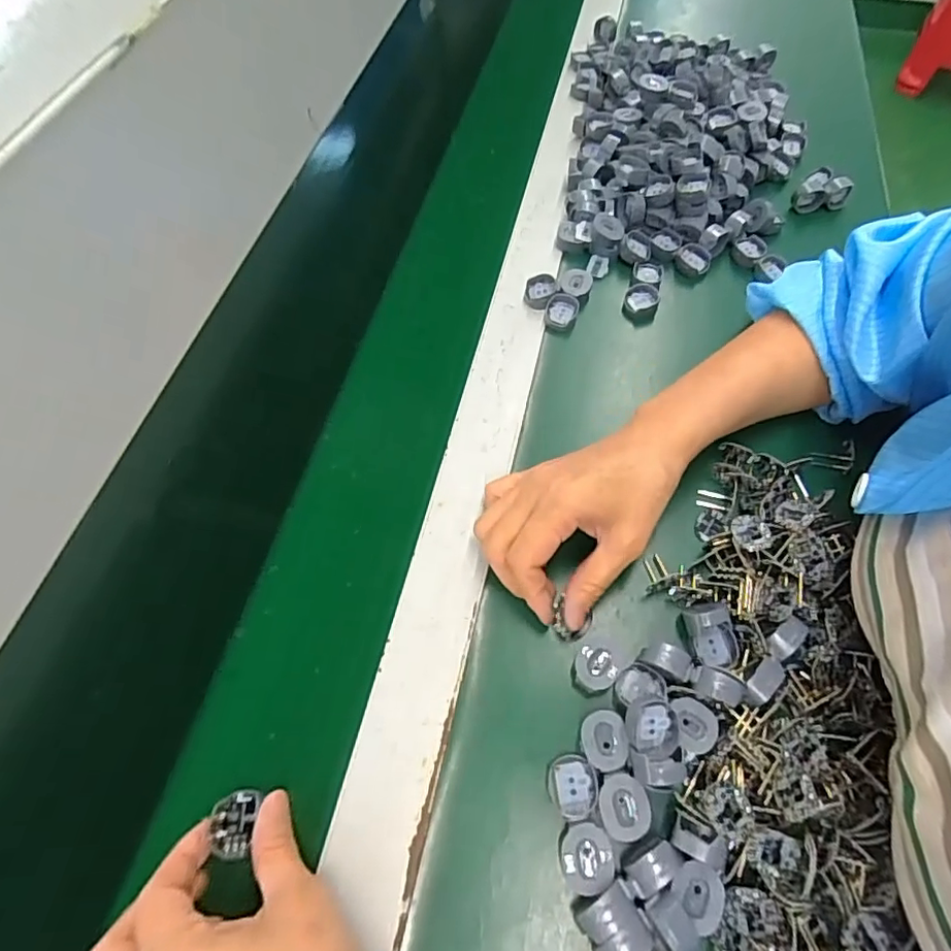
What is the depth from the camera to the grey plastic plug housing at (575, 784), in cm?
30.8
